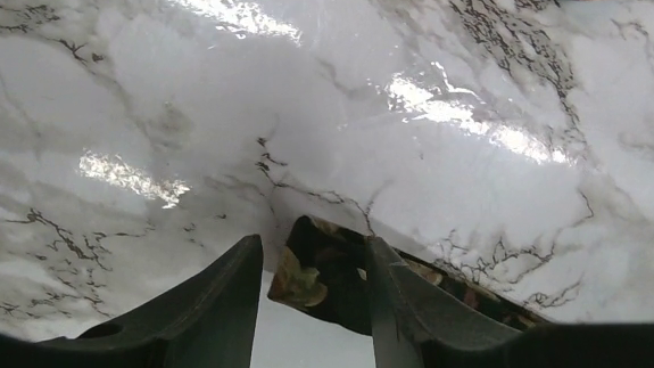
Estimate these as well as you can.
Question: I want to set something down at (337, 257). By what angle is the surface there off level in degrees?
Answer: 25

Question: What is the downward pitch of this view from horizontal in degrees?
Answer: 73

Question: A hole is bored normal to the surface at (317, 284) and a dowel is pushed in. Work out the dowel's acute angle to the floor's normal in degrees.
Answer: 5

